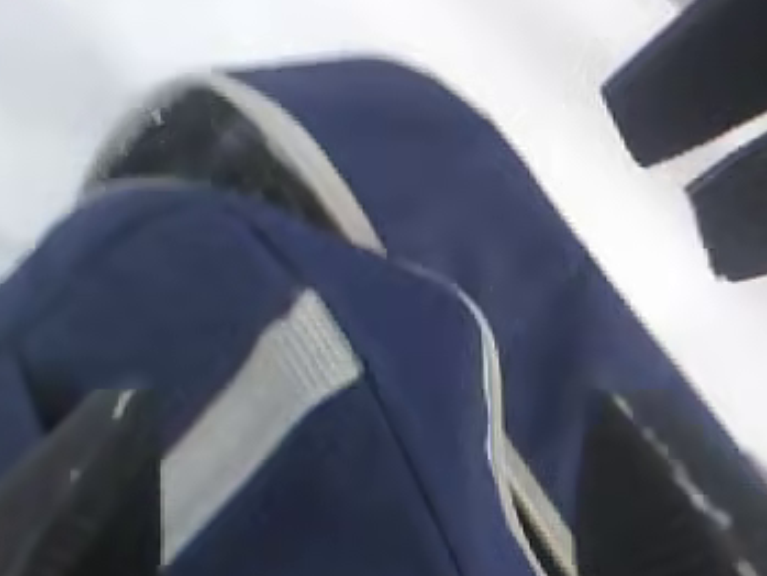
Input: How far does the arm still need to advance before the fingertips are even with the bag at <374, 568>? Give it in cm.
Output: ~6.6 cm
